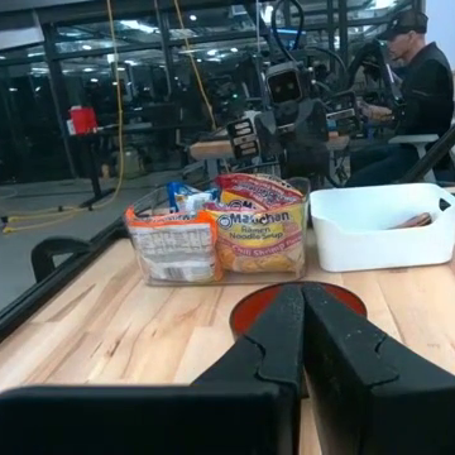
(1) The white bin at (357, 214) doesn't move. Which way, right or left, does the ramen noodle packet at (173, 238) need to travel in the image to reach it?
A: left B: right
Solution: B
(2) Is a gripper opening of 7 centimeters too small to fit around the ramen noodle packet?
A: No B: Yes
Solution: B
